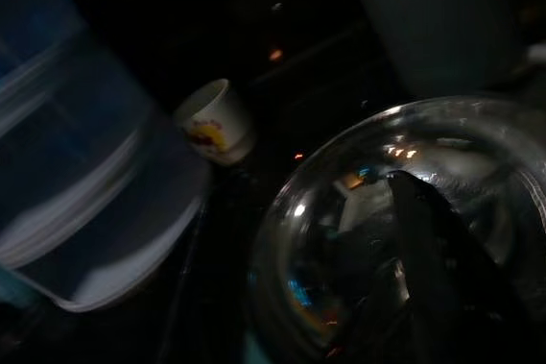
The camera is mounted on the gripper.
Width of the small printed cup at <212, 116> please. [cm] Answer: 7.4
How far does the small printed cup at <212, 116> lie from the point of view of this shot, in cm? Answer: 44.2
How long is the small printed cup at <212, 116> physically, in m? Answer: 0.106
